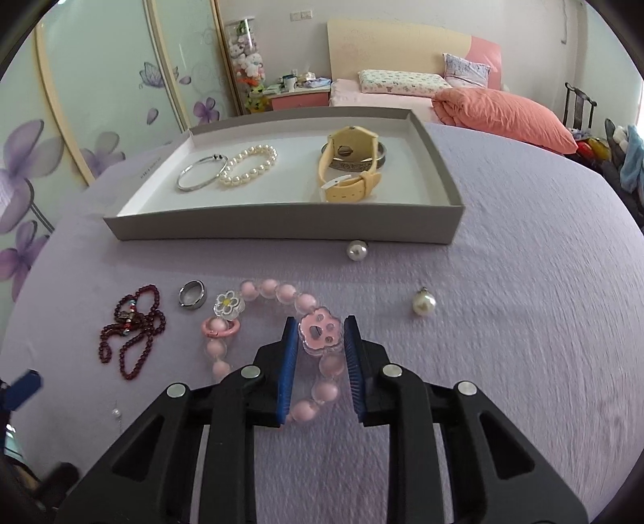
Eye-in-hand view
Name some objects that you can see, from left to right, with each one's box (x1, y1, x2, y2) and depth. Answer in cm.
1. dark red beaded bracelet: [98, 285, 166, 381]; 13.8 cm
2. gray shallow box: [104, 107, 464, 244]; 19.2 cm
3. silver ring: [179, 280, 207, 310]; 14.7 cm
4. pink beaded bracelet: [201, 279, 345, 422]; 12.0 cm
5. white pearl bracelet: [218, 145, 278, 186]; 23.0 cm
6. pink nightstand: [268, 86, 330, 110]; 154.4 cm
7. yellow wristwatch: [318, 126, 381, 202]; 21.0 cm
8. silver bangle: [322, 142, 387, 172]; 22.2 cm
9. pearl earring: [347, 240, 368, 262]; 15.7 cm
10. floral pillow: [359, 70, 450, 98]; 125.5 cm
11. pearl earring: [412, 287, 436, 316]; 12.9 cm

